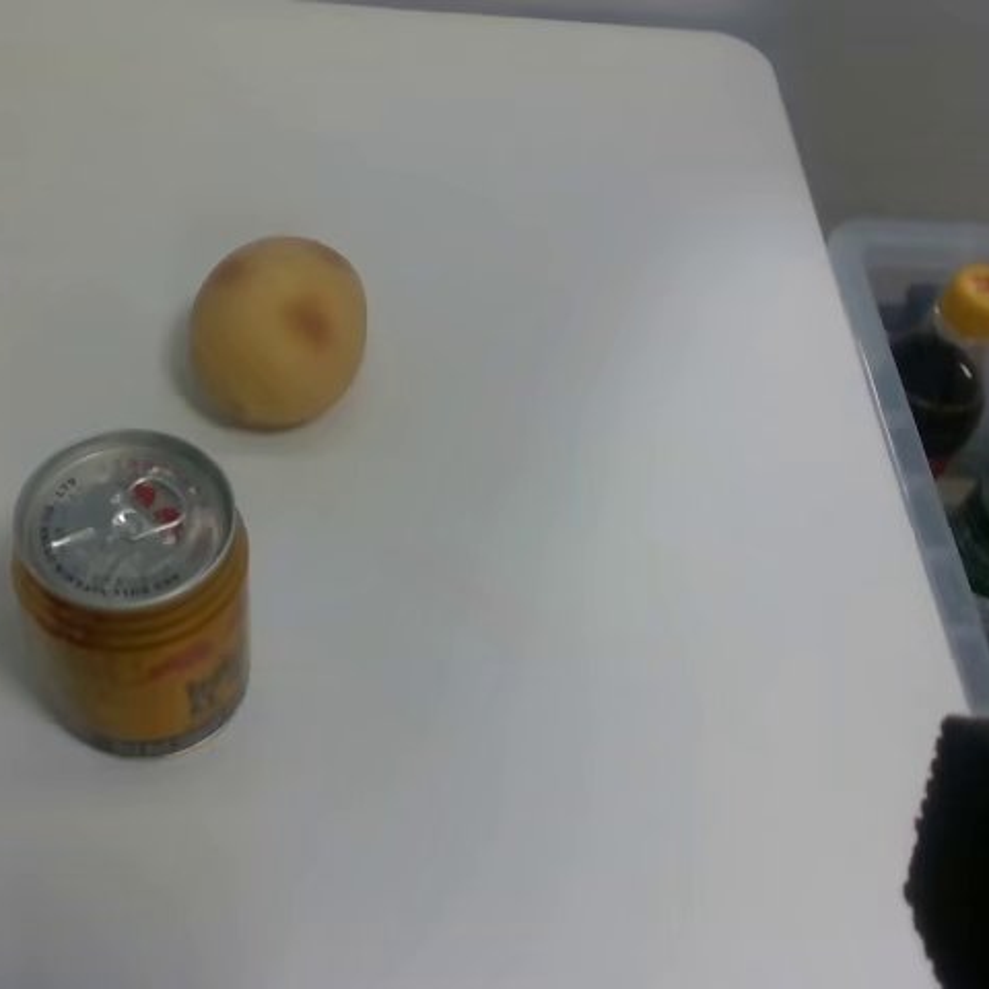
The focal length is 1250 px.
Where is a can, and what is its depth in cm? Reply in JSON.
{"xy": [132, 588], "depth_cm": 33.1}
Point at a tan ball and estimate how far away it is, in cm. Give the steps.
Position in the image: (279, 332)
Endpoints: (277, 237), (277, 429)
Apparent span = 429 - 237 = 192 px
Real span ≈ 7.0 cm
Depth = focal length · real span / apparent span = 1250 · 7.0 / 192 = 45.6 cm
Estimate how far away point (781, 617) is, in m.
0.45
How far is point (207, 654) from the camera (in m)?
0.35
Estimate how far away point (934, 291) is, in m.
0.59
